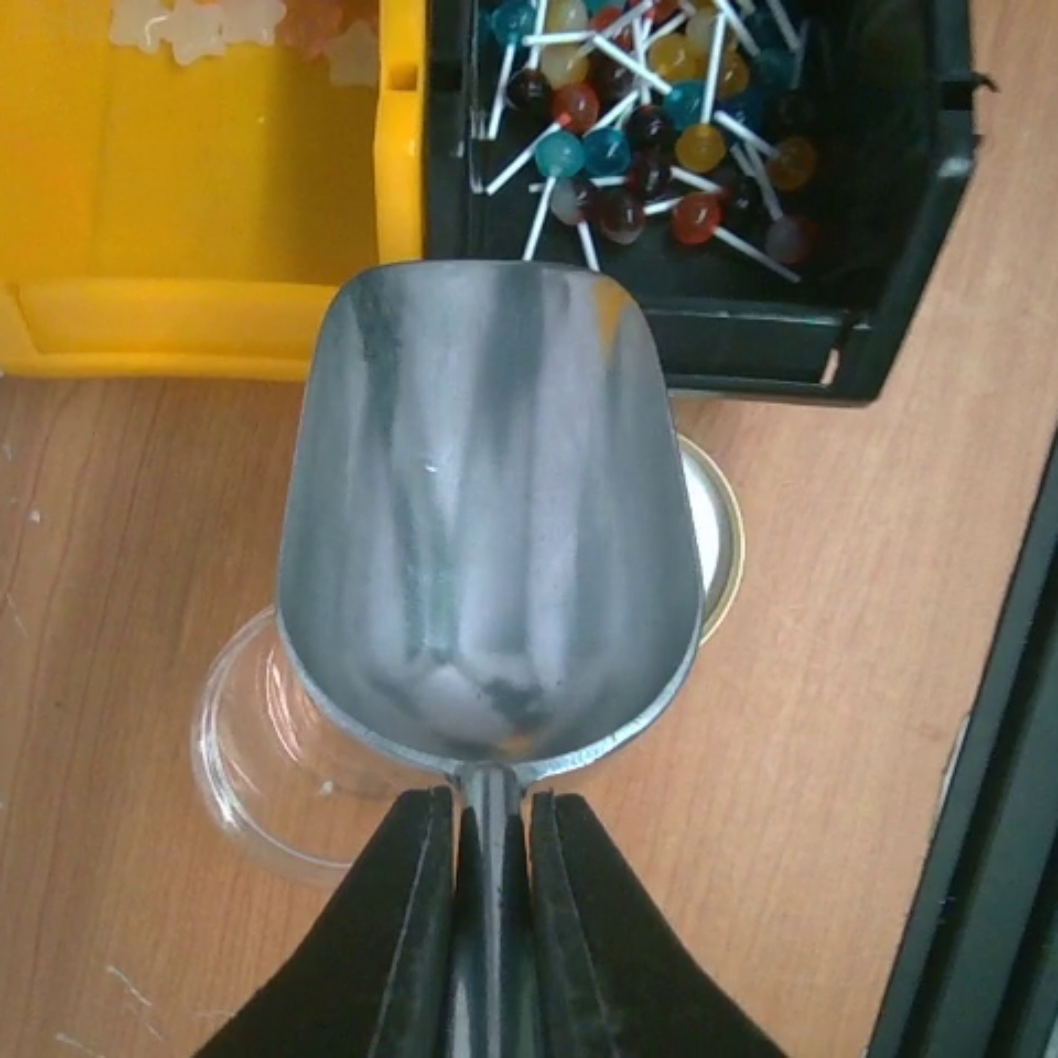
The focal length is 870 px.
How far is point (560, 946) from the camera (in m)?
0.06
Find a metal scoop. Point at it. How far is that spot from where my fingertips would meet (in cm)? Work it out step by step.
Where the fingertips would meet: pixel (496, 844), depth: about 9.5 cm
Metal scoop: pixel (490, 596), depth: about 11.2 cm
Forward = object depth - fingertip depth = 11.2 - 9.5 = 1.7 cm
Right of the fingertips: about -0.1 cm
Down from the fingertips: about -2.6 cm
Total distance = sqrt(forward^2 + right^2 + down^2) = sqrt(1.7^2 + (-0.1)^2 + (-2.6)^2) = 3.1 cm
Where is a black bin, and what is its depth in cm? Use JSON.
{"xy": [891, 78], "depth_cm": 20.9}
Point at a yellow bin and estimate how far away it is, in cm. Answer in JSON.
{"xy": [137, 214], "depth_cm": 28.1}
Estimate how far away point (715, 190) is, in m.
0.26
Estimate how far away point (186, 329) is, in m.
0.23
